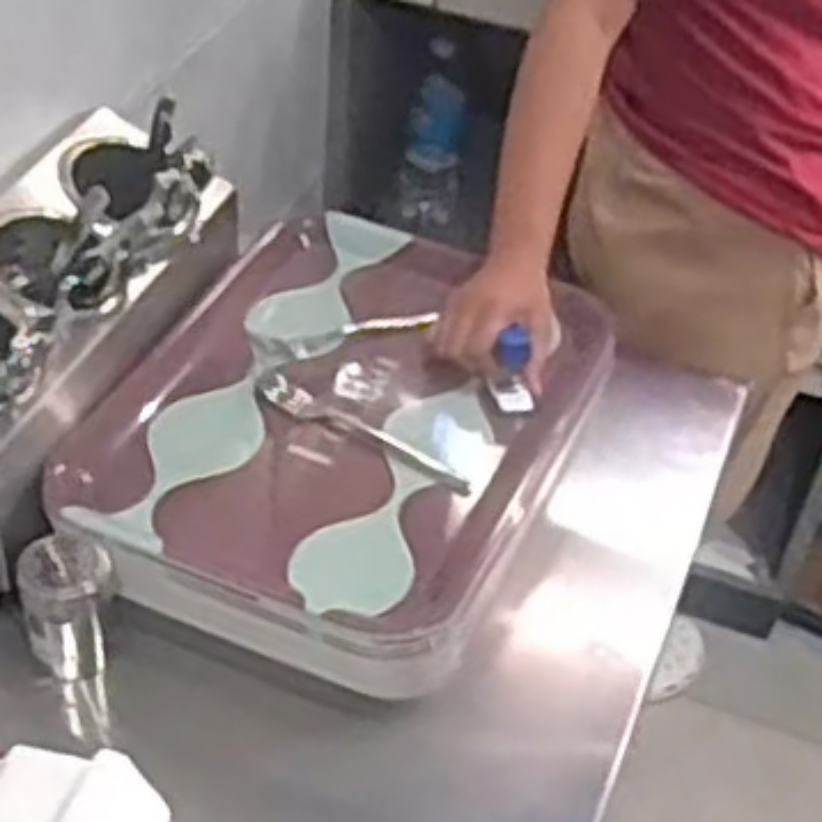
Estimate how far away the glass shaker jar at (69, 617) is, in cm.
99.5
